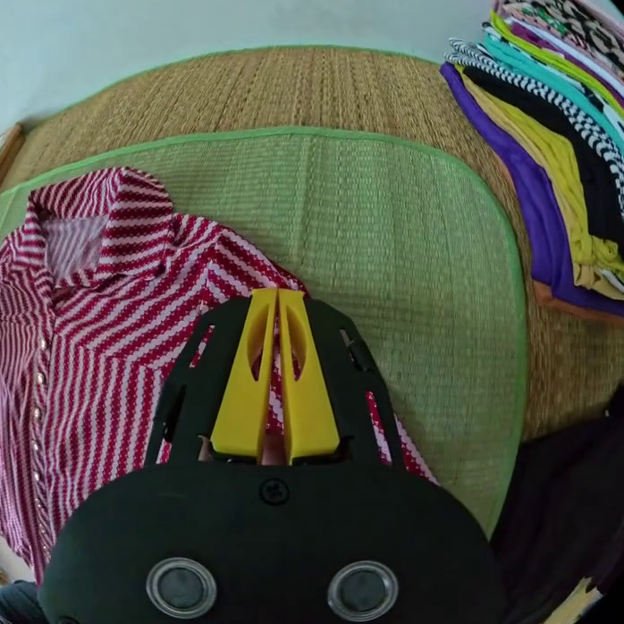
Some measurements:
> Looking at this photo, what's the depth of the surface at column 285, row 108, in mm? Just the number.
276
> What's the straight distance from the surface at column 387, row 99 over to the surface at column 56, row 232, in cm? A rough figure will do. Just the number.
54
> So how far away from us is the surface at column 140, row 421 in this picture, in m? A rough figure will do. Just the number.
0.19
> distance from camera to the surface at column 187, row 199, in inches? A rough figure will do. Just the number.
10
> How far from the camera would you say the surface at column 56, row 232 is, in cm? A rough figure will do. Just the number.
24
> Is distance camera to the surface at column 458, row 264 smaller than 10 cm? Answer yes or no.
no
